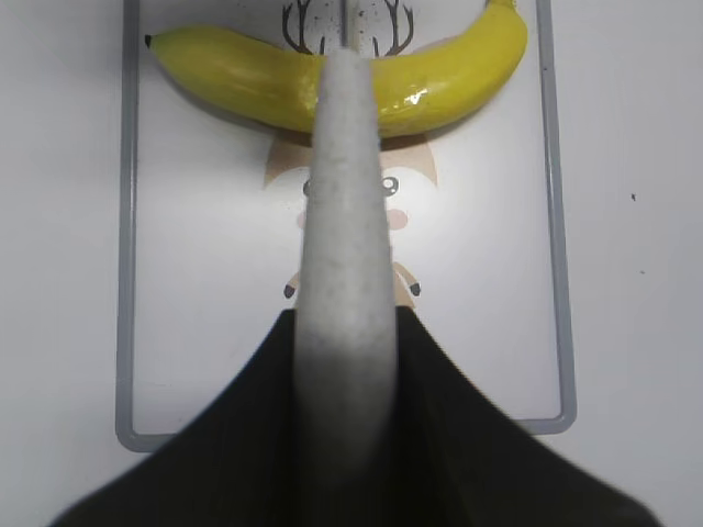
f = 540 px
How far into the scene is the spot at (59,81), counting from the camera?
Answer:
28.0 centimeters.
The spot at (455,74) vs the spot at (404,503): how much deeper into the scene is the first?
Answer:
16.3 centimeters.
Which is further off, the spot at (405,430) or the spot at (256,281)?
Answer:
The spot at (256,281).
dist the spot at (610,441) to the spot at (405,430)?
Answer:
23.0 centimeters.
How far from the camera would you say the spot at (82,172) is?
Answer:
27.7 centimeters.
